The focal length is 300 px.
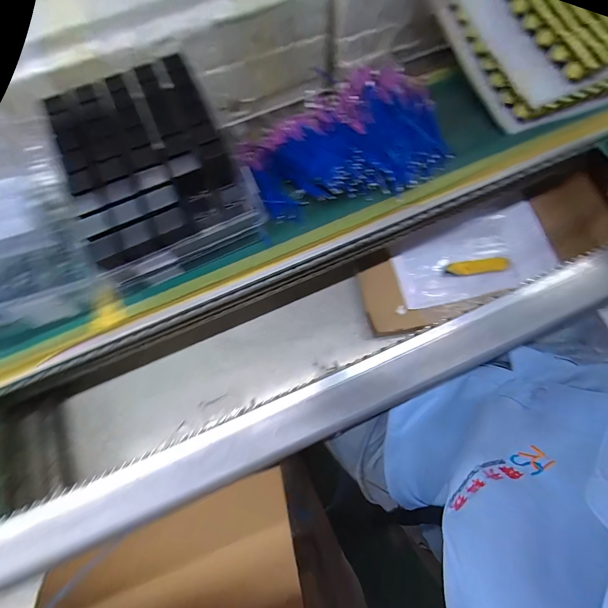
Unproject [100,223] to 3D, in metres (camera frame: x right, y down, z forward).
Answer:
(-0.185, -0.074, 0.269)

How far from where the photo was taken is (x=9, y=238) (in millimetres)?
293

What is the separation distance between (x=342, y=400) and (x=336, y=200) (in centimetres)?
21.2

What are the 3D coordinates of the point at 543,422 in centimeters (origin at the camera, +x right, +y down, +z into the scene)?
(18.1, 9.0, 22.4)

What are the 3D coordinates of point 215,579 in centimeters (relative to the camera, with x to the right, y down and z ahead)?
(-8.2, 25.6, 27.5)

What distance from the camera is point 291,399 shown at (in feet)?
0.914

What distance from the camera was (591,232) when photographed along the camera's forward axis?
1.528 feet

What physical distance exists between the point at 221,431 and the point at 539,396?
0.906 feet

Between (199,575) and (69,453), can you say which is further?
(69,453)

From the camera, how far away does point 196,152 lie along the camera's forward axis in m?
0.285

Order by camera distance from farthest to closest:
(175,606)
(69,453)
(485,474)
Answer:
(69,453), (175,606), (485,474)

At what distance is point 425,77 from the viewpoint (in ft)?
1.367

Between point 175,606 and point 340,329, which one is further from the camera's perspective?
point 340,329

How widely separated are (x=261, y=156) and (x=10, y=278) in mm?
288

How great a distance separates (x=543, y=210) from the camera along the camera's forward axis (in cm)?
46.2

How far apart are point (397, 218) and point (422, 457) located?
0.302m

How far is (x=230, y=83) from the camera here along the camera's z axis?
444 mm

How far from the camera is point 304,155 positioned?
345 mm

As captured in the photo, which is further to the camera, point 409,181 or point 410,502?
point 410,502

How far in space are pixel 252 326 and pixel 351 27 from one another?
0.619 metres

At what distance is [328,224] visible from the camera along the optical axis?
328 millimetres

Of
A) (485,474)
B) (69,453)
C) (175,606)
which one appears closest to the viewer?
(485,474)

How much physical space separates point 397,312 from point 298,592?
31.7 cm
